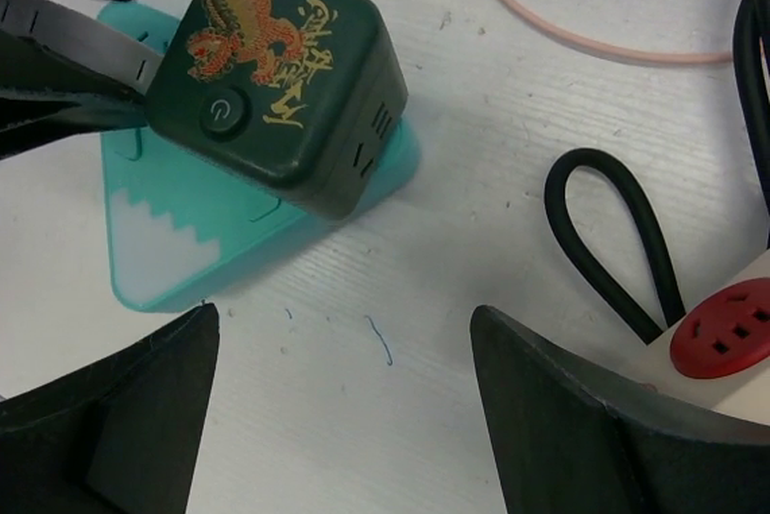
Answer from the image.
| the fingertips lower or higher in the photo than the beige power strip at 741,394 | higher |
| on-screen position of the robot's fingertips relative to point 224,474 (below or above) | above |
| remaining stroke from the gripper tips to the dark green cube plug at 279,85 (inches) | 1.6 |
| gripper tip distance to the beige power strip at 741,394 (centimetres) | 10.0 |
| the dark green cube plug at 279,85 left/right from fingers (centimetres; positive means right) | -1.7 |
